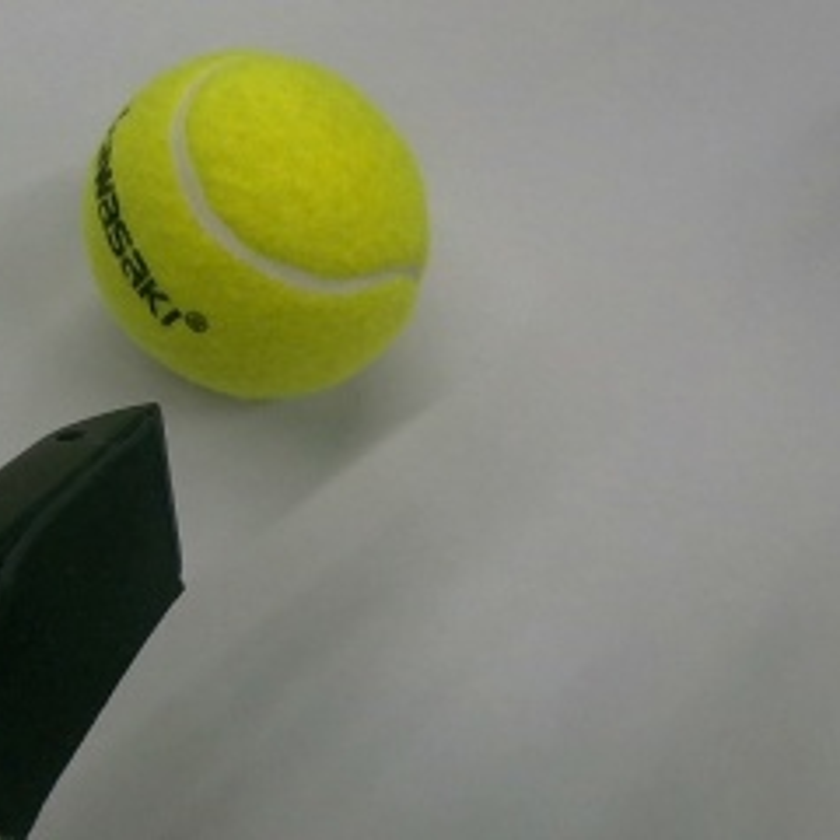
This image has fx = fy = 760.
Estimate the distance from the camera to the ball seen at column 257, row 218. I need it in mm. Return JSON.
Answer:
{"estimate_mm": 125}
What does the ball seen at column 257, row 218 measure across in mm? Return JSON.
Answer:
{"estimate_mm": 60}
